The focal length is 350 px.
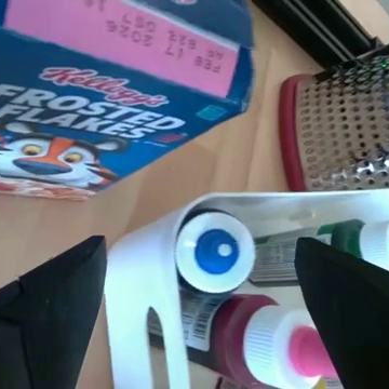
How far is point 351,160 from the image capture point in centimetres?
26.9

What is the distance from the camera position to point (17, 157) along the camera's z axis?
12.2cm

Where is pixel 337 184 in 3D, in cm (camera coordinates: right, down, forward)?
(10.9, -0.8, 27.4)

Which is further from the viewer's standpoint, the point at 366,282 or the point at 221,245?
the point at 221,245

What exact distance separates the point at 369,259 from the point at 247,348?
0.296 feet

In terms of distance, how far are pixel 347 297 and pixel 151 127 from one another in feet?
0.232

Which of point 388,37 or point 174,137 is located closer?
point 174,137

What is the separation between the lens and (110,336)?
0.592 ft

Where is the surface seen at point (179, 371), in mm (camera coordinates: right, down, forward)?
(-5, 62, 122)

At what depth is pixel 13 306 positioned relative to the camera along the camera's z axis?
0.061 metres

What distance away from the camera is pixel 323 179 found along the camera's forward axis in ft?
0.924

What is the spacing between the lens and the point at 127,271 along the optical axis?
0.159m

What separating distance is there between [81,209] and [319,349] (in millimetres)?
131

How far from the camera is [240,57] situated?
9.1cm

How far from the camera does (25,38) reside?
0.213 ft

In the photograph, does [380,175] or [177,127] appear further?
[380,175]
